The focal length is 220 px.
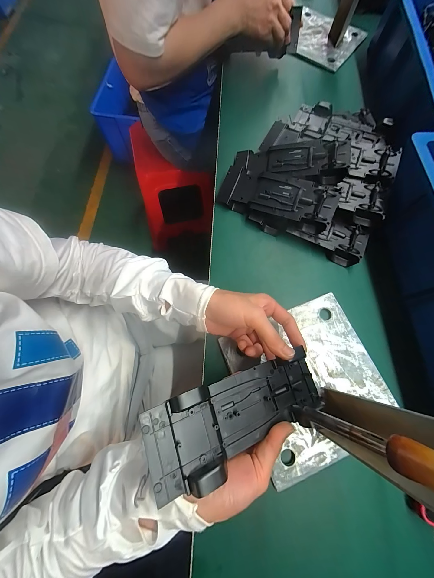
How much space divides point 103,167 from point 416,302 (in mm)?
1665

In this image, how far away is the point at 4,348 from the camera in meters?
0.19

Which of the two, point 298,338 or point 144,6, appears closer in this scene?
point 298,338

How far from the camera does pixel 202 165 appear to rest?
70.6 centimetres

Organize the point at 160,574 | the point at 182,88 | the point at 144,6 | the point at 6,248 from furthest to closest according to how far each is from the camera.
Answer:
the point at 160,574
the point at 182,88
the point at 144,6
the point at 6,248

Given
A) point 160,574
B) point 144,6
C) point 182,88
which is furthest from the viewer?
point 160,574

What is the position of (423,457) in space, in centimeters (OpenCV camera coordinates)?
(12.4, 10.2, 13.0)

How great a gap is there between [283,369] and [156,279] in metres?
0.19

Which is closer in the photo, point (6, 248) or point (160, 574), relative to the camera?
point (6, 248)

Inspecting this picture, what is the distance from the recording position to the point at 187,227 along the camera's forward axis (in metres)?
1.07

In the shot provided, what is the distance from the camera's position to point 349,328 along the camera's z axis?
1.069ft

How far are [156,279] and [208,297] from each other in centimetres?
7.9

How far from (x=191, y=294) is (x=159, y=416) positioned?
0.13 m

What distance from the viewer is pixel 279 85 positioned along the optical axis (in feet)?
1.62

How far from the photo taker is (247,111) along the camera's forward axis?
0.52 meters

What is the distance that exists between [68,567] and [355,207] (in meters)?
0.57

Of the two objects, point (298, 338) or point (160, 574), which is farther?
point (160, 574)

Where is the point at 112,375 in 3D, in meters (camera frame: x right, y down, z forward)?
(-0.169, 0.140, 0.352)

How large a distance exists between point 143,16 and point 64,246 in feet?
1.32

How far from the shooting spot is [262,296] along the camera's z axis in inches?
10.93

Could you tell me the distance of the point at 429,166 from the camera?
298 mm

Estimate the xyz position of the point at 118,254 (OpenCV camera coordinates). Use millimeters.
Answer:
(-143, -51, 315)

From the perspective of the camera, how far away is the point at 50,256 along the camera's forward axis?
0.833 feet
